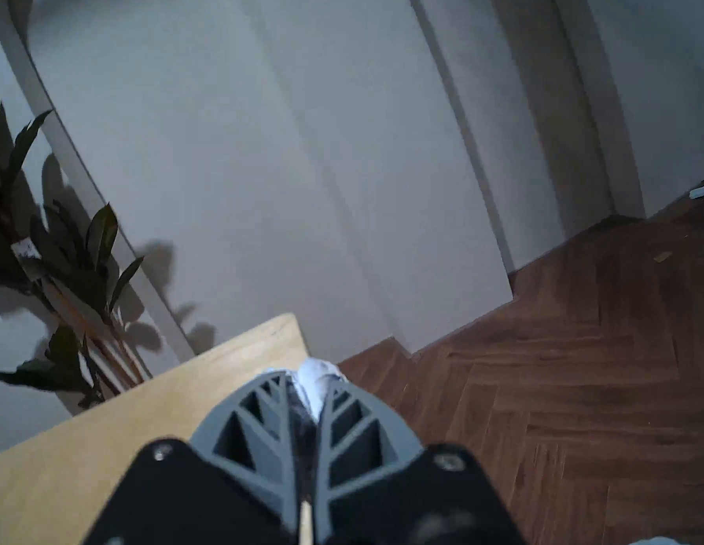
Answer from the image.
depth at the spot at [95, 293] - 111 cm.
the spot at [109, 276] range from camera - 119 cm.
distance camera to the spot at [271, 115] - 138 cm.
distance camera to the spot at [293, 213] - 149 cm.
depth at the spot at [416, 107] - 133 cm.
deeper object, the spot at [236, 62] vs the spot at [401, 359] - The spot at [401, 359].
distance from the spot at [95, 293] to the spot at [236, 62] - 95 cm.
